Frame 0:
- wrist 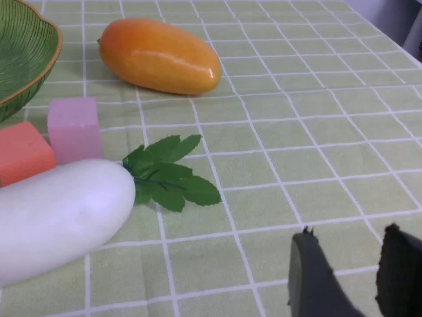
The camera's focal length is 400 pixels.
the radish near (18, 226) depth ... 19.6 centimeters.
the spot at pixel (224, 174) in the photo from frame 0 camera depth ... 30.9 centimeters.
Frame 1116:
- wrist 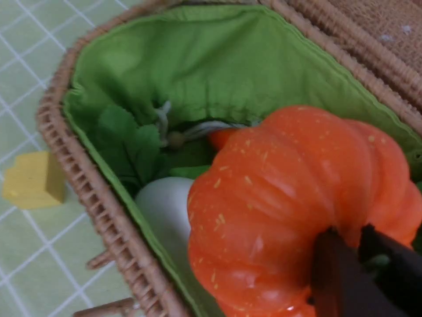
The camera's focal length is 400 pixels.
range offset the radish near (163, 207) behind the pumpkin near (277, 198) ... 12.7 centimeters.
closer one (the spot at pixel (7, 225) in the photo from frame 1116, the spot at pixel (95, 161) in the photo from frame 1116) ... The spot at pixel (95, 161) in the photo from frame 1116.
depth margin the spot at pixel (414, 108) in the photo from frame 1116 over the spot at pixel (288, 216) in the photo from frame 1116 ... 11.6 centimeters.
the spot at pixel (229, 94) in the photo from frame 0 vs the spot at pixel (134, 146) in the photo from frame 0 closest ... The spot at pixel (134, 146) in the photo from frame 0.
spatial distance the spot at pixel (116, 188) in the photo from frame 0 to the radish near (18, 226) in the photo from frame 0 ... 5.5 centimeters.
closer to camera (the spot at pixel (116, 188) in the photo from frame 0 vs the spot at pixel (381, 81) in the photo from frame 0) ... The spot at pixel (116, 188) in the photo from frame 0.
